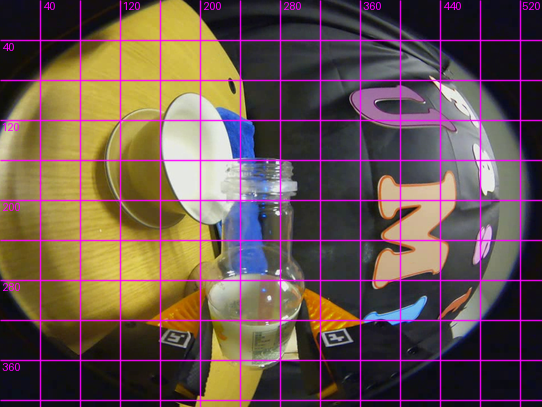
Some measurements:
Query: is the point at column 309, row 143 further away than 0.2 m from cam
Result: yep
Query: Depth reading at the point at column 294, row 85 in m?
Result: 0.410
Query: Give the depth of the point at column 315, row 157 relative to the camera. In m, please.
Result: 0.446
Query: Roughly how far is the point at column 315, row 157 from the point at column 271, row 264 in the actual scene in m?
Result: 0.412
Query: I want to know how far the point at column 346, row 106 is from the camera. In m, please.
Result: 0.416
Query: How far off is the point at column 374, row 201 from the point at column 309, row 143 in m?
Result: 0.241
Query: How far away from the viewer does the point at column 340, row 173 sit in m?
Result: 0.428
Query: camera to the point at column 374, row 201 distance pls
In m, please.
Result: 0.403
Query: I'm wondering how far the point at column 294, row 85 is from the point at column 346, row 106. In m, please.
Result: 0.166
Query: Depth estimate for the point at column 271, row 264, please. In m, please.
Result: 0.089
